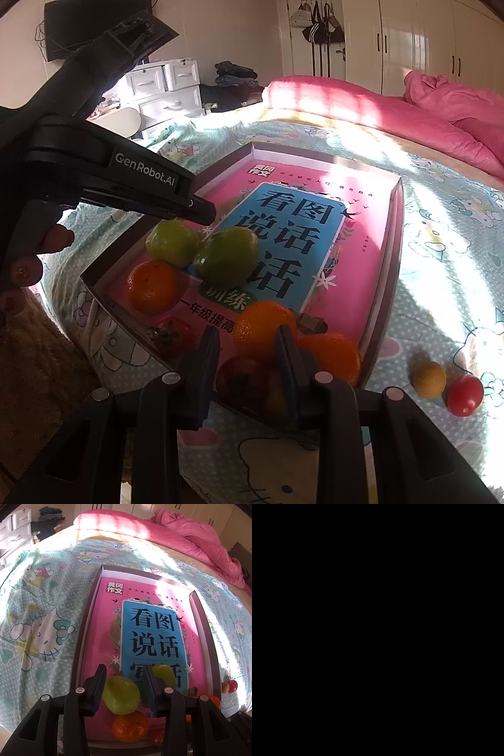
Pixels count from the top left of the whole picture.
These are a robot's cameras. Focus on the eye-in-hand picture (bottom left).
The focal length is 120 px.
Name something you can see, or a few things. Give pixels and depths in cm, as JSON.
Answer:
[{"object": "box", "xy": [82, 643], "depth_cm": 14.6}, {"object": "green fruit", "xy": [121, 695], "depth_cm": 10.0}]

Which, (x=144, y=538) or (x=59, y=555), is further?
(x=144, y=538)

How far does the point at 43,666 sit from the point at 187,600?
1.027 feet

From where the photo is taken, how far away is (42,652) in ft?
0.44

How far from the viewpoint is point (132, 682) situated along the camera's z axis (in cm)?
11.5

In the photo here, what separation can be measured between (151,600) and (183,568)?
309 millimetres

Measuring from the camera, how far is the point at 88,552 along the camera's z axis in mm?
296

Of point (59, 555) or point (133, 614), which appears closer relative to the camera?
point (133, 614)

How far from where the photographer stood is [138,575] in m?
0.23

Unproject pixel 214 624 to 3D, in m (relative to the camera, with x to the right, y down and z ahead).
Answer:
(0.245, -0.019, 0.264)

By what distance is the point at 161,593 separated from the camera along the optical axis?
0.24 m

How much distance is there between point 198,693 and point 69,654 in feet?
0.69

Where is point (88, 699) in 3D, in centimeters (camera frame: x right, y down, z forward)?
(-2.6, 4.6, 6.8)

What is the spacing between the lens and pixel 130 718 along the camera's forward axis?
0.10 meters

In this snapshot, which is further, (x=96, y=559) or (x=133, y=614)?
(x=96, y=559)

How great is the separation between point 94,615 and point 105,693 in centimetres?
11.8

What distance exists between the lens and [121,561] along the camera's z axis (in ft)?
0.97

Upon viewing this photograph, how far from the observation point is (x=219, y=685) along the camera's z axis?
0.14 metres
